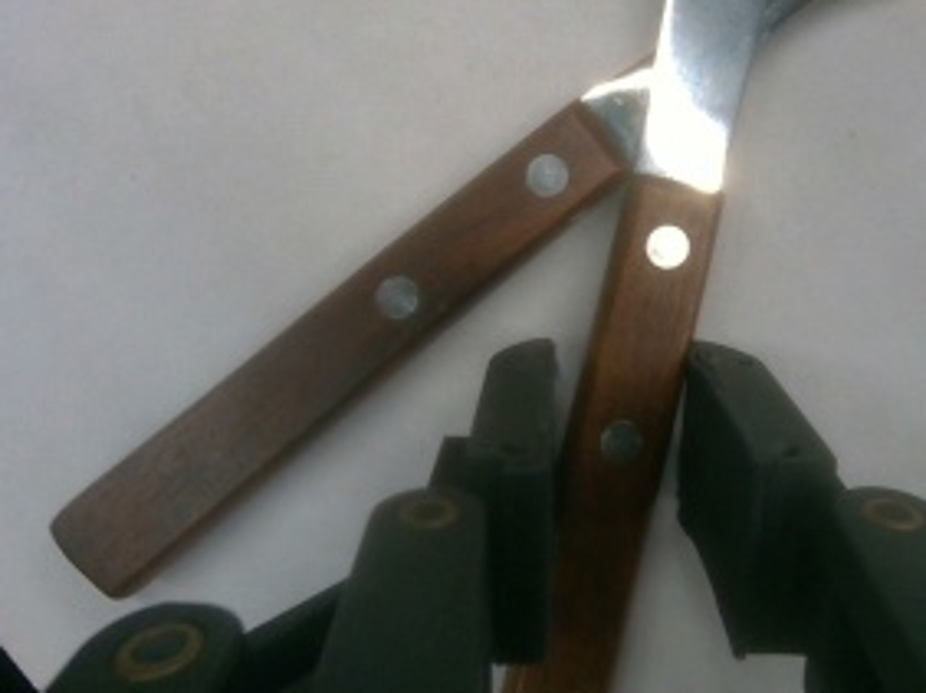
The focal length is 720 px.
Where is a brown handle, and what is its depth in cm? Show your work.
Location: (149, 504)
Edges: (75, 566), (605, 140)
Span in the image = √((605 - 75)² + (566 - 140)²) = 680 px
Physical span ≈ 9.7 cm
Distance from the camera = focal length · physical span / span in the image = 720 · 9.7 / 680 = 10.3 cm
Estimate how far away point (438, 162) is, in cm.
10.9
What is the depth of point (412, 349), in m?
0.103
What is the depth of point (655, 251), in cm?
8.8
